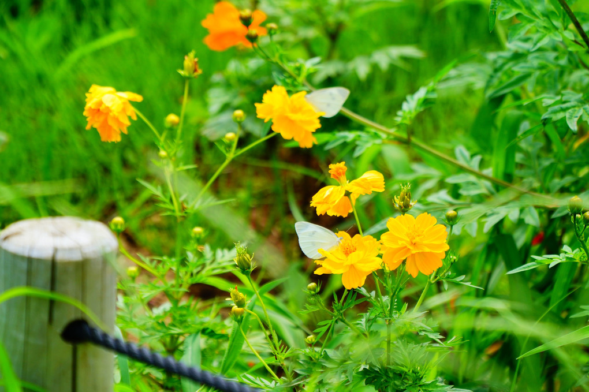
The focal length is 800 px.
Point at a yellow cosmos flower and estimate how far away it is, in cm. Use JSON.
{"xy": [338, 192], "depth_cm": 57.3}
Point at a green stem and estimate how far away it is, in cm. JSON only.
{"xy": [265, 312], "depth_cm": 56.5}
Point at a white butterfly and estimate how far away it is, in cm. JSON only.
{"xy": [315, 239], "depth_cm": 56.6}
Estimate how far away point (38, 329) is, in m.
0.50
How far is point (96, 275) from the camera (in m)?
0.51
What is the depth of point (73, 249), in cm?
49.2
